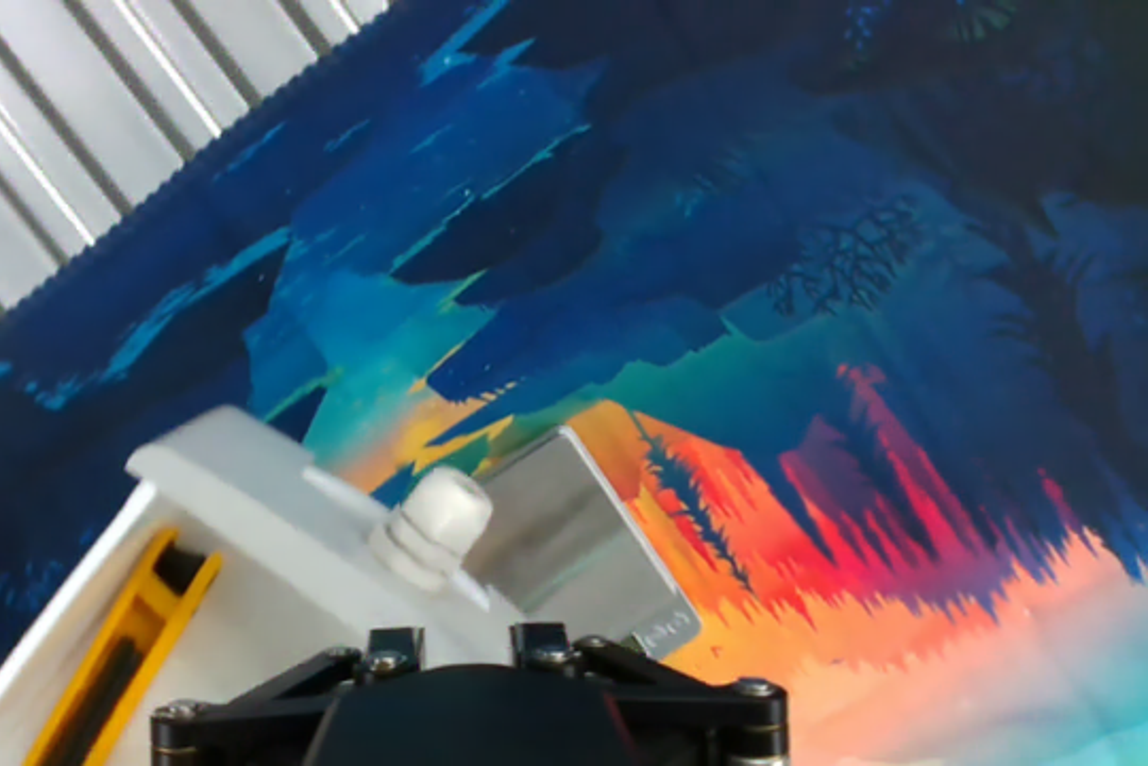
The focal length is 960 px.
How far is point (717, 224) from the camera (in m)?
0.418
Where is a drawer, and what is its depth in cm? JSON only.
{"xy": [288, 522], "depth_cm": 26.6}
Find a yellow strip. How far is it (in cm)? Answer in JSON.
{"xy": [128, 650], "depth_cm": 33.1}
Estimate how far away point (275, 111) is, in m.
0.416
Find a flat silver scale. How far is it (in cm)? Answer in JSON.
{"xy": [564, 550], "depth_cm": 43.2}
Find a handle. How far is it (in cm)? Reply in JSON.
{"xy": [439, 518], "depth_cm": 28.2}
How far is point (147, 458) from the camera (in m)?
0.261
